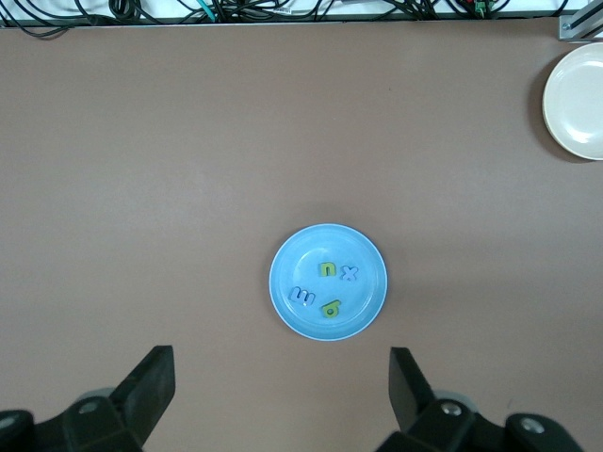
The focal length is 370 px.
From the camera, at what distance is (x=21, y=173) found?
2.060ft

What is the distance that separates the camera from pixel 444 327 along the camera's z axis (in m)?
0.649

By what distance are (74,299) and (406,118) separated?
2.179 feet

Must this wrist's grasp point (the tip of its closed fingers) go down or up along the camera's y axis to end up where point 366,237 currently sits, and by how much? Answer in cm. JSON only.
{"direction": "up", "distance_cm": 4.9}

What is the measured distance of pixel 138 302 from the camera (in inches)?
25.11

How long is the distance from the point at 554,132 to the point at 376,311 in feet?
1.439

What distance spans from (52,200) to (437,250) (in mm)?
681

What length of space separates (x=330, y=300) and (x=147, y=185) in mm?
377

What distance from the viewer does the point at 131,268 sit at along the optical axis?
2.087ft

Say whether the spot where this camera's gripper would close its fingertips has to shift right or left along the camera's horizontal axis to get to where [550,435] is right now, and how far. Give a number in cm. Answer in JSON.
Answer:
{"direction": "right", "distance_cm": 7.2}

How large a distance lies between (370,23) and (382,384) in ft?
2.098

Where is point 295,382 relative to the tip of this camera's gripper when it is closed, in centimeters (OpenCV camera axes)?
(-0.6, 20.9, 48.2)

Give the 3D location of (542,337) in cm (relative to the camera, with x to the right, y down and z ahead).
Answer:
(42.9, 19.4, 65.3)

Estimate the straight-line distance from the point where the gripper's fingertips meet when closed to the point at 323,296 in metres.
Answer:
0.478

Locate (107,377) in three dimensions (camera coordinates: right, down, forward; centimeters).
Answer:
(-34.7, 26.0, 64.0)

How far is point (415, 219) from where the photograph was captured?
645mm

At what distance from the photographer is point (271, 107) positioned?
0.635 metres

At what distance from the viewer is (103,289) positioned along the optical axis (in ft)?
2.086

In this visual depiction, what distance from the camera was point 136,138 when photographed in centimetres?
63.1

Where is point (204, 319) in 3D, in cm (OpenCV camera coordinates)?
(-17.5, 15.8, 64.1)

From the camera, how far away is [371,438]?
2.133ft

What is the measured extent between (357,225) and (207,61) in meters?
0.387
